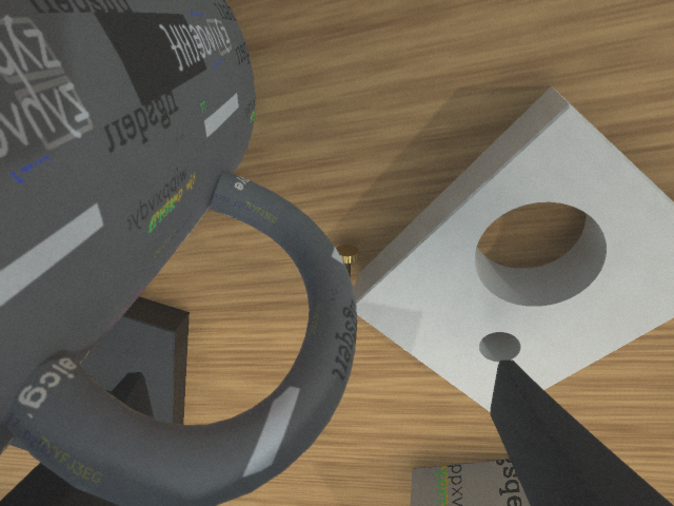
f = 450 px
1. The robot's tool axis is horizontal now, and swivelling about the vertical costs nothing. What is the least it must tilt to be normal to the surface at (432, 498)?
0 deg
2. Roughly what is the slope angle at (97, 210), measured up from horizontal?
88 deg
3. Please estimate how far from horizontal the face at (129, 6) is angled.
87 deg
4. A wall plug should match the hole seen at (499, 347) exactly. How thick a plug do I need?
0.4 inches
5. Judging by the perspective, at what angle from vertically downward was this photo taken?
33 deg
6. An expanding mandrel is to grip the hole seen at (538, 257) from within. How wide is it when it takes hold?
1.2 inches
